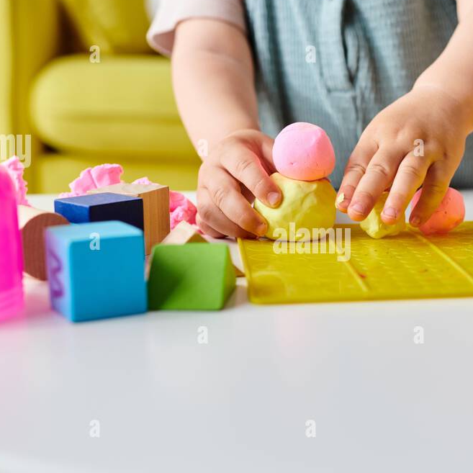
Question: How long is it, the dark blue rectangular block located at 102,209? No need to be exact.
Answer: 4 cm

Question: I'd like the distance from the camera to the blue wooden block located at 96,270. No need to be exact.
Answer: 64 cm

